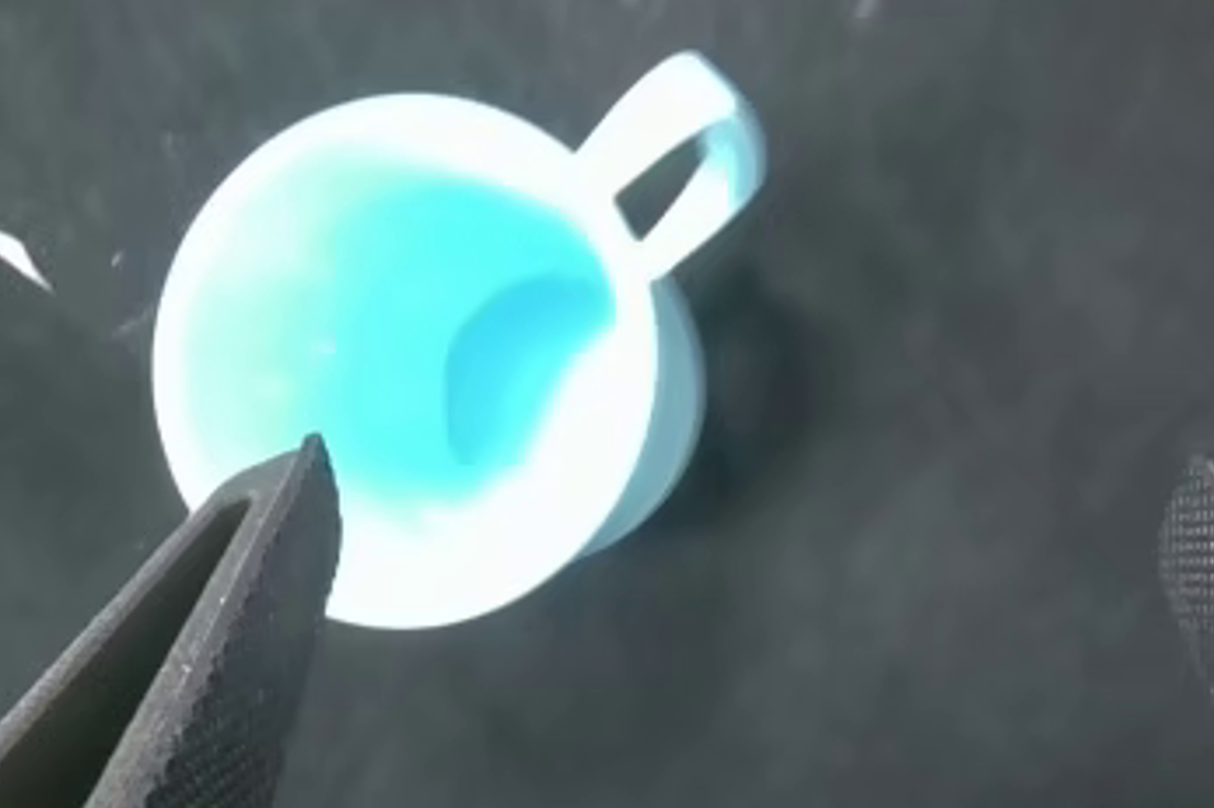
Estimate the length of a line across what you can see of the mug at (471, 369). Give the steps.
Real size ≈ 7.6 cm
Endpoints: (433, 96), (504, 601)
Size in pixels = √((504 − 433)² + (601 − 96)²) = 510 px
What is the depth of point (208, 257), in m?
0.174
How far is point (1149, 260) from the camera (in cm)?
24.0
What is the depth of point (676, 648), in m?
0.263
